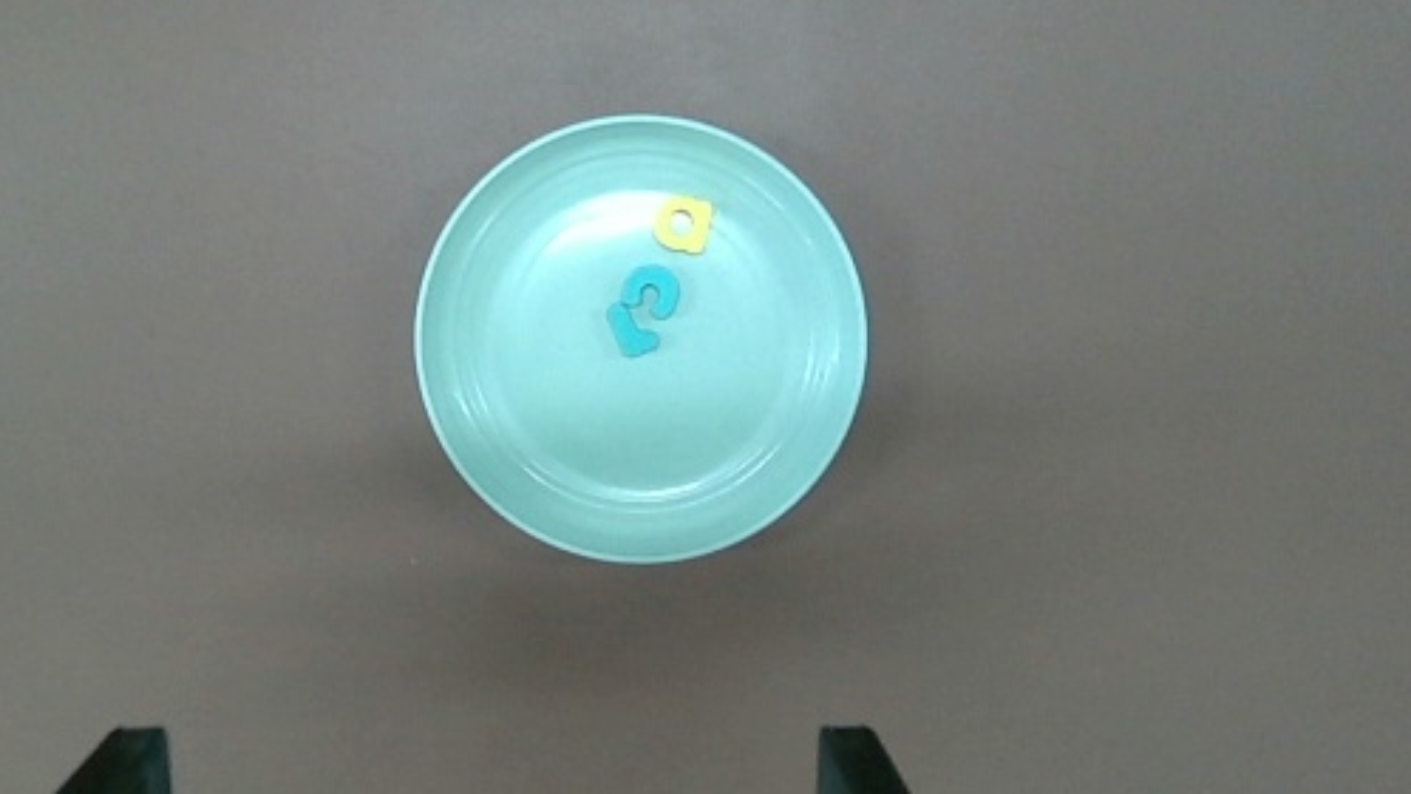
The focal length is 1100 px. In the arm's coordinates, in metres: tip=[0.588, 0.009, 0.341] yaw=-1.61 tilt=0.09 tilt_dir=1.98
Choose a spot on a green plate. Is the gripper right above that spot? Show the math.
Green plate: pixel (644, 358)
Where the gripper would land: (606, 376)
Error right in the picture: about 0.017 m
Error up in the picture: about 0.008 m
Picture right, in the arm's axes = (cos(yaw), sin(yaw)) = (cos(-1.61), sin(-1.61)) = (-0.039, -0.999)
Picture up, in the arm's axes = (-sin(yaw), cos(yaw)) = (0.999, -0.039)
Move = error right * picture right + error up * picture up = 0.017 * (-0.039, -0.999) + 0.008 * (0.999, -0.039) = (0.007, -0.017) m
Goal = tip + move = (0.588, 0.009) + (0.007, -0.017) = (0.595, -0.008) m
Distance to move = sqrt(0.007^2 + (-0.017)^2) = 0.018 m
Lined up (within 0.02 m)? 0.018 < 0.02, so yes
